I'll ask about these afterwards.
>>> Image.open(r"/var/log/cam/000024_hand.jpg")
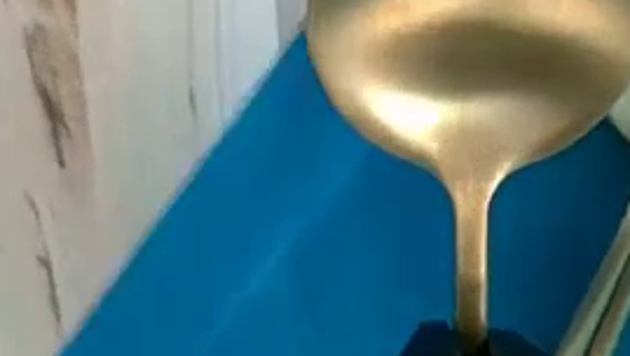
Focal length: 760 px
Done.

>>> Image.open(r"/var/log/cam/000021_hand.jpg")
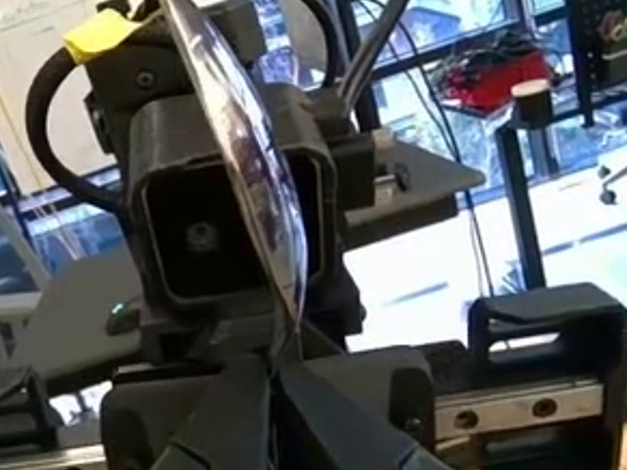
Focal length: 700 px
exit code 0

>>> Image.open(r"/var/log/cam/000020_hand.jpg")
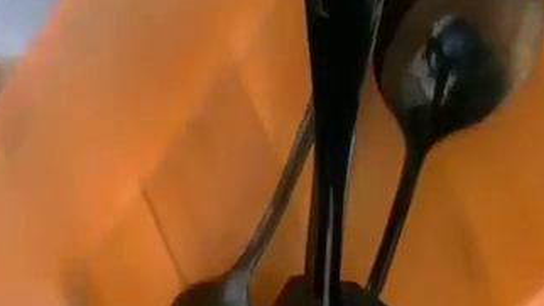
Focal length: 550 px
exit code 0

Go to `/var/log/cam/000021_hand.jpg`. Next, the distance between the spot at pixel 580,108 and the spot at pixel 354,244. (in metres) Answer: 1.501 meters
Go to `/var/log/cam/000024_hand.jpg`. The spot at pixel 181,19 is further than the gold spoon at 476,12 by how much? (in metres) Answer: 0.078 meters
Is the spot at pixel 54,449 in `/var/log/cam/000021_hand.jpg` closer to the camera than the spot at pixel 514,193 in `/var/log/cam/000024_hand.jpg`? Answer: nope
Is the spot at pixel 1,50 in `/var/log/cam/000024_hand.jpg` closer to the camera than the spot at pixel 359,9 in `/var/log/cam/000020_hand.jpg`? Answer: nope
